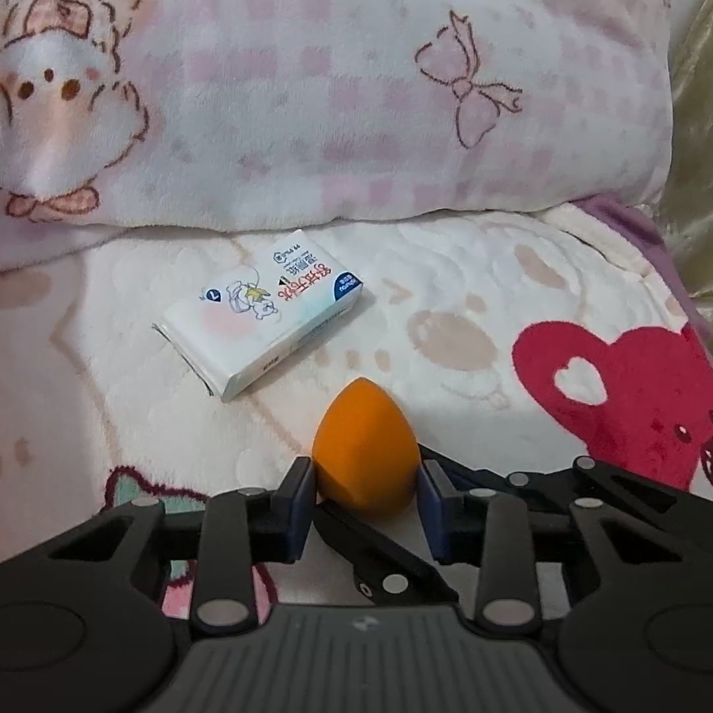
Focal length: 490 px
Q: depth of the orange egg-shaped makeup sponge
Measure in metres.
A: Around 0.154 metres
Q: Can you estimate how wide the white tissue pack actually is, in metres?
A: Around 0.043 metres
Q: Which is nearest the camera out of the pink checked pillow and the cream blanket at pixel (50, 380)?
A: The cream blanket
